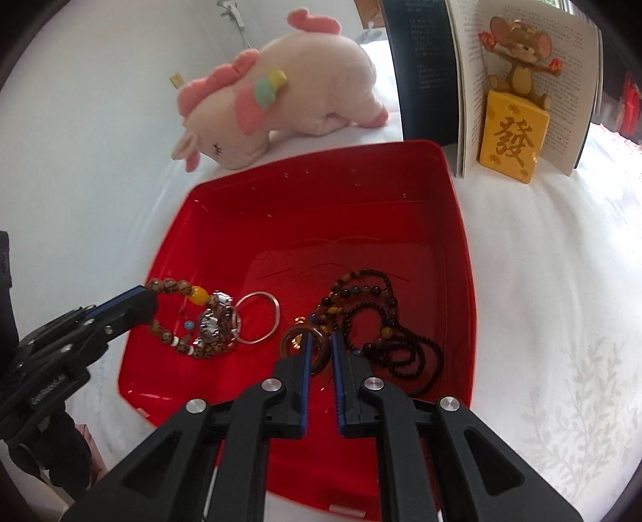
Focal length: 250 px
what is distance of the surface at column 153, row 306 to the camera 12.9 cm
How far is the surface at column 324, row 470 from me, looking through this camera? 13.1 cm
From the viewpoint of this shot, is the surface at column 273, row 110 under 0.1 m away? Nope
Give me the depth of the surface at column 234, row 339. 20.2 cm
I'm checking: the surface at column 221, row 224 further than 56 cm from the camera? Nope
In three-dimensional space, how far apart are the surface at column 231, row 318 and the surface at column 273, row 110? 24.2 cm
